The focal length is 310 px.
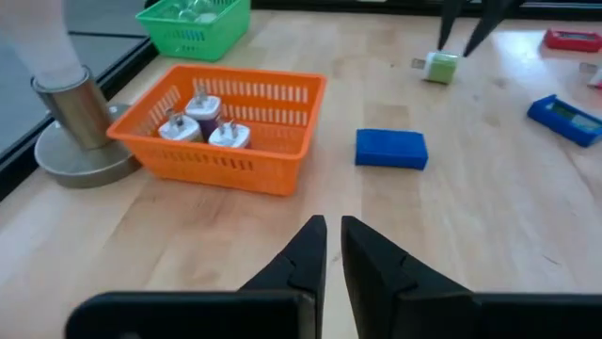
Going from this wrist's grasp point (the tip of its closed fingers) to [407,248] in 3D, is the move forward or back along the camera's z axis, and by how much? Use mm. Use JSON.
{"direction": "forward", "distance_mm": 107}

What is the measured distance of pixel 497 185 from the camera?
0.26 meters

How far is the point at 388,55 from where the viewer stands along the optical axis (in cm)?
42.2

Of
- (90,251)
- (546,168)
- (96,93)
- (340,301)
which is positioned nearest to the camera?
(340,301)

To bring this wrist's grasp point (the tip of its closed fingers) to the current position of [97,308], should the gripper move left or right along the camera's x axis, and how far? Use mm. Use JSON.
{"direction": "left", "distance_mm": 35}

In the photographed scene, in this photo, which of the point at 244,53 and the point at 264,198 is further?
the point at 244,53

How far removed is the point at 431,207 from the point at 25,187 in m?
0.34

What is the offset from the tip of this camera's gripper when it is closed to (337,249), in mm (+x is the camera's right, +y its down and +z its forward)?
(14, 35, 107)

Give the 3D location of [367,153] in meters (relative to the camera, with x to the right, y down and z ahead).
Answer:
(0.055, -0.017, 0.263)

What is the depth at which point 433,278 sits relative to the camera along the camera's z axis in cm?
6.3

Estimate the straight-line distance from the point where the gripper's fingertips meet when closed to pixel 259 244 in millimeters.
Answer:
123

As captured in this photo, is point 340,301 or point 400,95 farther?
point 400,95

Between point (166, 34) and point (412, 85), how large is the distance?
0.32m

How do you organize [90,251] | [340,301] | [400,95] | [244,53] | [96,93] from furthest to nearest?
[244,53]
[400,95]
[96,93]
[90,251]
[340,301]

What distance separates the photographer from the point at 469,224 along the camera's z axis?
0.23 metres

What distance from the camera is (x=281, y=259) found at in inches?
2.83

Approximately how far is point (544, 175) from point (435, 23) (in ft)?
1.12

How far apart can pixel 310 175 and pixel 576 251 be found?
200 millimetres

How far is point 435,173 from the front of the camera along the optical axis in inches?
10.46

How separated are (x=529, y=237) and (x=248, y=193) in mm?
215

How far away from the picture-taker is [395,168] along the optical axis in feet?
0.89

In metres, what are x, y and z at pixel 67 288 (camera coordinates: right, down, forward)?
(-0.157, 0.077, 0.200)

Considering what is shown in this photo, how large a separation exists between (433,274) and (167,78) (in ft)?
0.95

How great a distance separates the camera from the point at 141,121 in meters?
0.25

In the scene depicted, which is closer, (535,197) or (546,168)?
(535,197)

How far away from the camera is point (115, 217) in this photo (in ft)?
0.78

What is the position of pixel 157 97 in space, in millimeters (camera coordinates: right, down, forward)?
(-129, -67, 269)
